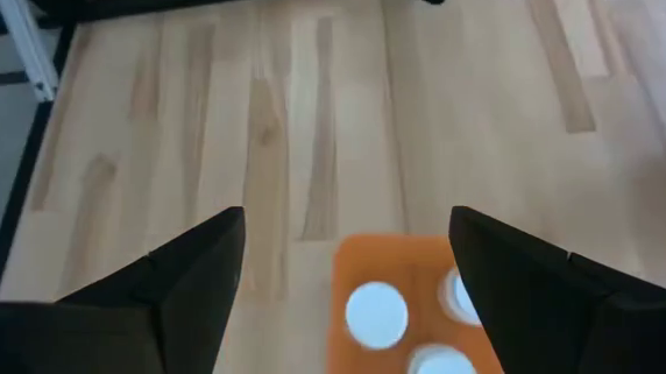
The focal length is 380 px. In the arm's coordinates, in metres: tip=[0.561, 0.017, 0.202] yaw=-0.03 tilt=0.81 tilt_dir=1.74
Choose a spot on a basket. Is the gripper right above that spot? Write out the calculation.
Basket: at (399, 259)
Where the gripper would land: (384, 284)
Error right in the picture ≈ 0.010 m
Error up in the picture ≈ 0.027 m
Picture right, in the arm's axes = (cos(yaw), sin(yaw)) = (cos(-0.03), sin(-0.03)) = (1.000, -0.030)
Picture up, in the arm's axes = (-sin(yaw), cos(yaw)) = (0.030, 1.000)
Move = error right × picture right + error up × picture up = 0.010 × (1.000, -0.030) + 0.027 × (0.030, 1.000) = (0.011, 0.027) m
New position = tip + move = (0.561, 0.017) + (0.011, 0.027) = (0.572, 0.044) m
Distance to move = √(0.011² + 0.027²) = 0.029 m
Lined up (within 0.02 m)? 0.029 ≥ 0.02, so no
